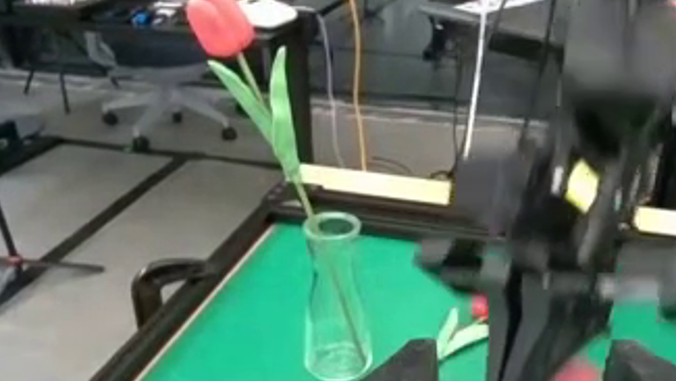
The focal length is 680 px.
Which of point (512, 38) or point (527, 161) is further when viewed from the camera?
point (512, 38)

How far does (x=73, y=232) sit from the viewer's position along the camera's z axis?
2.561 meters

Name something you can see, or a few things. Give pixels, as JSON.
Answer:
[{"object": "slim clear vase", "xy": [333, 298]}]

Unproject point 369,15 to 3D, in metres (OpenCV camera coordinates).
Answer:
(0.179, -0.899, 3.612)

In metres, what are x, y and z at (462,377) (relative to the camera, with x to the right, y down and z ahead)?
(0.112, 0.168, 0.584)

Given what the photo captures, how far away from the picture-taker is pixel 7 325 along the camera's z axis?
2092 mm

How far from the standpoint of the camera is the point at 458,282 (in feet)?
1.382

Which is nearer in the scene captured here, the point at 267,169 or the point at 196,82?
the point at 267,169

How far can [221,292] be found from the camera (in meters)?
0.724

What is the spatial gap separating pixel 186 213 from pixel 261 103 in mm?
2176

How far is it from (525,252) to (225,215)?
7.652ft

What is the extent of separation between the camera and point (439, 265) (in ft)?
1.365

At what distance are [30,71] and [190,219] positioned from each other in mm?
1859

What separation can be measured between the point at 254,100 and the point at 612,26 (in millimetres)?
282

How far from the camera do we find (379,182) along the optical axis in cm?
95.4

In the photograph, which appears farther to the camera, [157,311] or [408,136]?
[408,136]

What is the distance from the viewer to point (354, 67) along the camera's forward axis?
3439mm

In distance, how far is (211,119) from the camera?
3468mm
